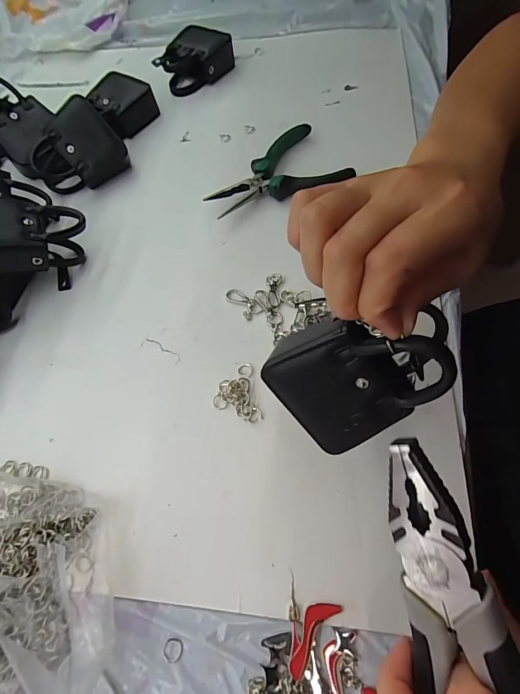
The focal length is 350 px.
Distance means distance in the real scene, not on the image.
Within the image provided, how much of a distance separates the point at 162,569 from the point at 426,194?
0.281 m

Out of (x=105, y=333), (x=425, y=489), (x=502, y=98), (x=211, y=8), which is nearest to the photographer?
(x=425, y=489)

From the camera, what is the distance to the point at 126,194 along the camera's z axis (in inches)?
16.52

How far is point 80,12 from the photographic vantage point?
598 millimetres

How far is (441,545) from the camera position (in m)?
0.142

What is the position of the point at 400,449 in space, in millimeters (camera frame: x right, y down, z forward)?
(59, 43, 148)

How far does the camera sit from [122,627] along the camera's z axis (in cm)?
23.6

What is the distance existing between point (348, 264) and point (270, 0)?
662 mm

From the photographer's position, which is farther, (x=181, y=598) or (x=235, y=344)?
(x=235, y=344)

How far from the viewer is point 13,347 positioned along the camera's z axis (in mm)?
338

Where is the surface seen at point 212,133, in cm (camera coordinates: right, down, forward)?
(-5.8, -26.2, 42.9)

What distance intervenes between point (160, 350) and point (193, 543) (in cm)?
16.0

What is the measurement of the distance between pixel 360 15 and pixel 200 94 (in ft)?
0.867

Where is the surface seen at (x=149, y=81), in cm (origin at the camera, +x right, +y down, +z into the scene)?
(-14.3, -34.2, 45.0)

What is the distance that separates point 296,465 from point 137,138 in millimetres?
441

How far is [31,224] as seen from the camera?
12.70 inches

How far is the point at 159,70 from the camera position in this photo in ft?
1.466

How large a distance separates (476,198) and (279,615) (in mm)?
262

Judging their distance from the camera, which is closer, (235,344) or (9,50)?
(235,344)

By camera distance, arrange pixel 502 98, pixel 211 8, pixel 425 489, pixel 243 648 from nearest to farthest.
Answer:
pixel 425 489, pixel 243 648, pixel 502 98, pixel 211 8

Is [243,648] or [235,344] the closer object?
[243,648]

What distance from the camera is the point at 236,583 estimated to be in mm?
240

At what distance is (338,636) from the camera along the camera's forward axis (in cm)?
22.2
